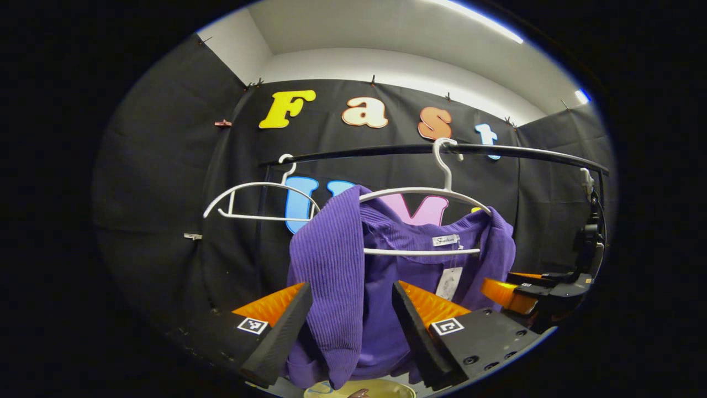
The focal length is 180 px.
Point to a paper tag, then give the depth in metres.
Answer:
(449, 283), 0.236 metres

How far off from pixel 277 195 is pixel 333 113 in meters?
0.549

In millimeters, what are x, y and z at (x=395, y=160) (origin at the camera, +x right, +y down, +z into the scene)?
(192, -214, 777)

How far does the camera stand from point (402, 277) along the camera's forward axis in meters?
0.232

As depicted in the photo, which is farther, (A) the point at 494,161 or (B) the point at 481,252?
(A) the point at 494,161

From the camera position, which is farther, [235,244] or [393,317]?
[235,244]

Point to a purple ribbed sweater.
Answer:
[331, 249]

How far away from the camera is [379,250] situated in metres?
0.215

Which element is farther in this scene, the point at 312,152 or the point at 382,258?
the point at 312,152

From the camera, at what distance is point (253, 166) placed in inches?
30.48

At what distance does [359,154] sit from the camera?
0.315 metres

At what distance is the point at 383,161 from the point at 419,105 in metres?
0.497

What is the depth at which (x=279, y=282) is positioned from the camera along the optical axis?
2.353ft

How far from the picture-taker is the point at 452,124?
80.6 cm

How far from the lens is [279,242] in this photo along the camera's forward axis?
0.736 metres

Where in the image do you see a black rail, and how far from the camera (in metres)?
(386, 150), 0.285 metres

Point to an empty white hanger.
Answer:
(260, 194)

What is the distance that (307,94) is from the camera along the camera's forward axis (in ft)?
2.687

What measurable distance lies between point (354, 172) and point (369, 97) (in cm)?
52.9

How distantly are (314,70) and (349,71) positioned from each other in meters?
0.299

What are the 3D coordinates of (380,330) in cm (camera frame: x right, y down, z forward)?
(4.7, 25.7, 22.9)
